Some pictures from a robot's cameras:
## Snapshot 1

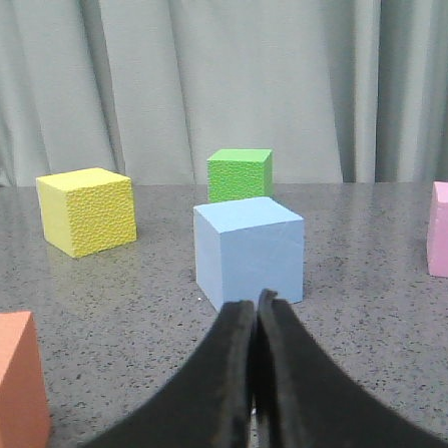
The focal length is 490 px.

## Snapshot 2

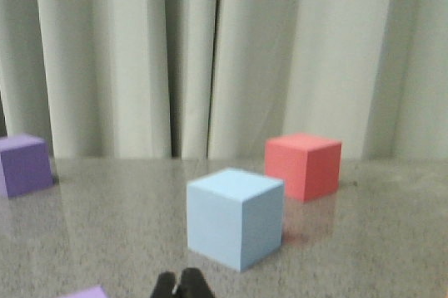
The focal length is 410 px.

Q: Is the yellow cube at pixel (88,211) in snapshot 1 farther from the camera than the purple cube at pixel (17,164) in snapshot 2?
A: no
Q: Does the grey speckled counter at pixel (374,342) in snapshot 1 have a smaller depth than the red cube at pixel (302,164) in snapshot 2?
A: yes
